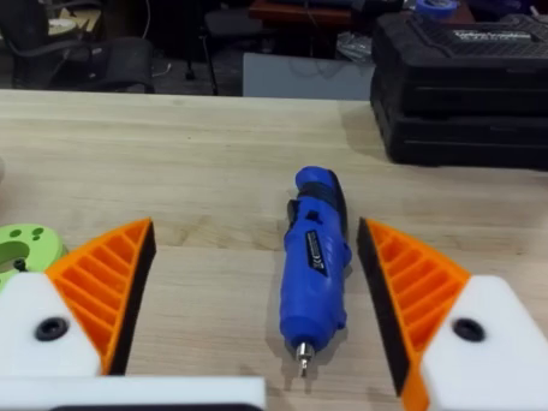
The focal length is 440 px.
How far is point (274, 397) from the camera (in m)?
0.30
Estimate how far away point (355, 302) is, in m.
0.36
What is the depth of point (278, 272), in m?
0.39
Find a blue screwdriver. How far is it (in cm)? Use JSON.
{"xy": [313, 314], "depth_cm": 30.0}
